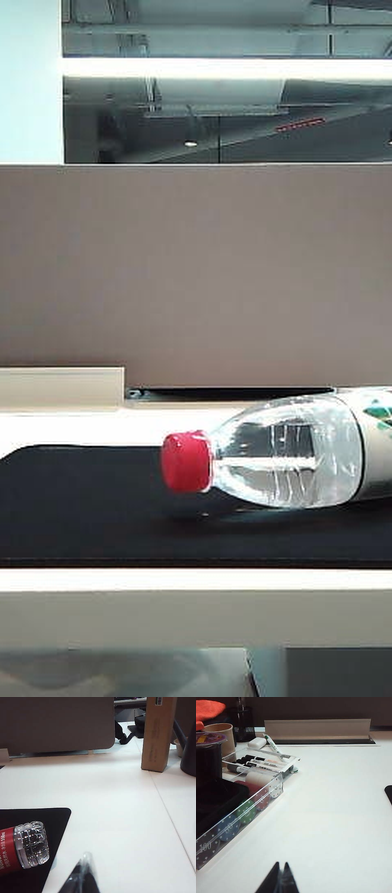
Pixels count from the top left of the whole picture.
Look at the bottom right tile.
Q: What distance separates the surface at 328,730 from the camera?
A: 25.0 in
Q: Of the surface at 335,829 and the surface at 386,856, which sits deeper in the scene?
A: the surface at 335,829
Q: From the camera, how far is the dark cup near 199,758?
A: 11.4 in
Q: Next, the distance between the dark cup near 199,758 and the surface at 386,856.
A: 11.9 in
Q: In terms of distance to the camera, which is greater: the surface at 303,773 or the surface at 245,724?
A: the surface at 245,724
